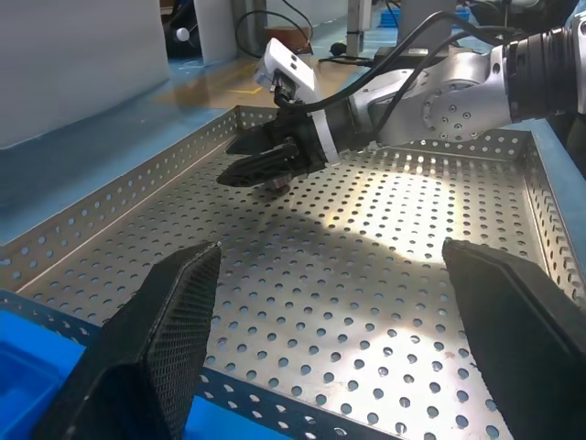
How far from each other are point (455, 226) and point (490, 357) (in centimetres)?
26.8

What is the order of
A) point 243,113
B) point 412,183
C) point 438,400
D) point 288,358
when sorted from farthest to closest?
point 243,113 → point 412,183 → point 288,358 → point 438,400

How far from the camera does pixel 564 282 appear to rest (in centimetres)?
24.1

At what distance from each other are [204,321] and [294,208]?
280 millimetres

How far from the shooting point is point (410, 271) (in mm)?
280

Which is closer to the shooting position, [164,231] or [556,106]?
[556,106]

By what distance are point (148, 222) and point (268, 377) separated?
21.4cm

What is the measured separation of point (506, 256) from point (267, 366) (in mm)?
171

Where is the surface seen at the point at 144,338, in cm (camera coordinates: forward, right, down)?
(6.2, -2.6, 2.0)

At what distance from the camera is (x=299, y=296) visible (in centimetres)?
26.5

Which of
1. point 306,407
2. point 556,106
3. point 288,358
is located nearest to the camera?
point 306,407

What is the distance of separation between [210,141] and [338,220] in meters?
0.236

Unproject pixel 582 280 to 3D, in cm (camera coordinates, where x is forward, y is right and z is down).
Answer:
(22.3, 18.3, 3.5)

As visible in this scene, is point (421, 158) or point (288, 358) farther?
point (421, 158)

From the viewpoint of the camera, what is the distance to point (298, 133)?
1.049 feet

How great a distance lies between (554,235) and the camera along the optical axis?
0.276 m

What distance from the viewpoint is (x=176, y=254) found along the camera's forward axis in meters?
0.088

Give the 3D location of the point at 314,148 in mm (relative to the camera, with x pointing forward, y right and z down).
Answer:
(322, 19, -68)

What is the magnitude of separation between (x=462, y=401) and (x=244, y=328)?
138 mm

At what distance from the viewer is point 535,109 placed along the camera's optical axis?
259mm

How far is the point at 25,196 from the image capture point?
1.346 ft

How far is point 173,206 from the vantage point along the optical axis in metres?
0.378
